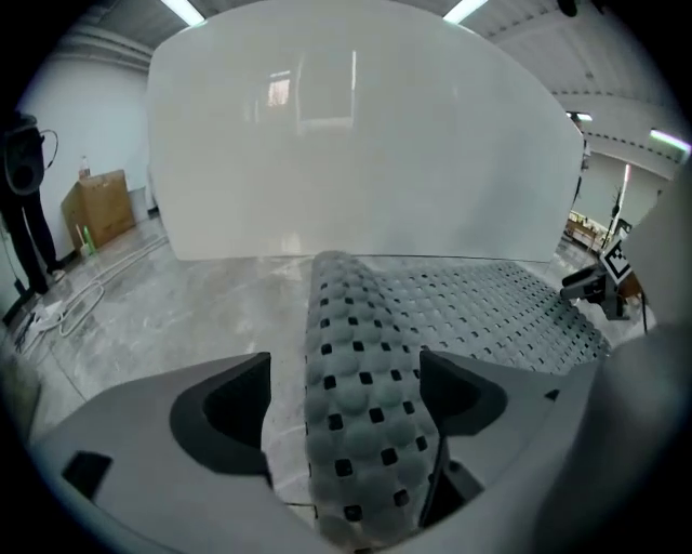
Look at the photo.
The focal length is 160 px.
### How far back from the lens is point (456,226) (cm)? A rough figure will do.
48 cm

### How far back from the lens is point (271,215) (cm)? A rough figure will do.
41 cm

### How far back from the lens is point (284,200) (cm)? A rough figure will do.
40 cm

